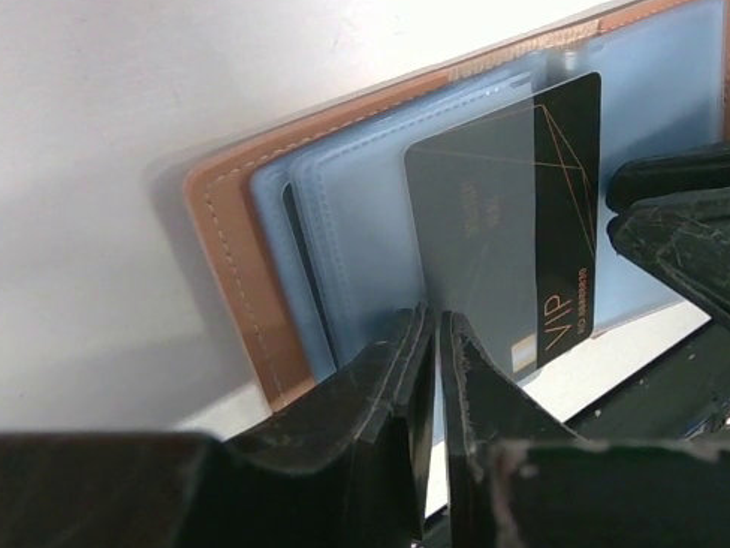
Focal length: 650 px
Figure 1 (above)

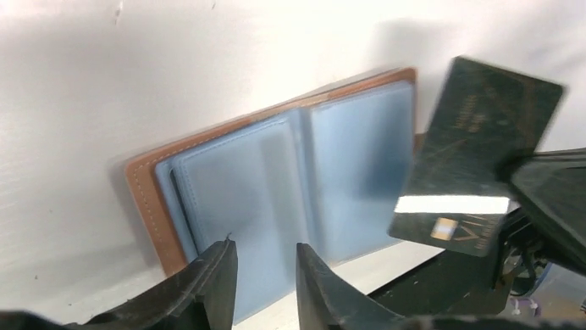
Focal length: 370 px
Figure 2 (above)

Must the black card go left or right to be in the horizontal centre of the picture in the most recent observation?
left

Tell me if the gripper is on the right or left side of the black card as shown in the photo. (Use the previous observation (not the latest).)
left

